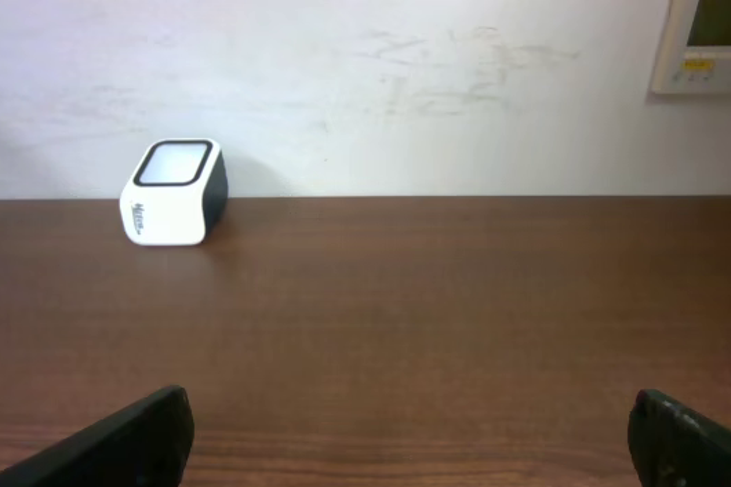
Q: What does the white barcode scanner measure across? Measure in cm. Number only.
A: 11.7
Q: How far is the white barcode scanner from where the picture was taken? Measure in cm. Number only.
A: 48.4
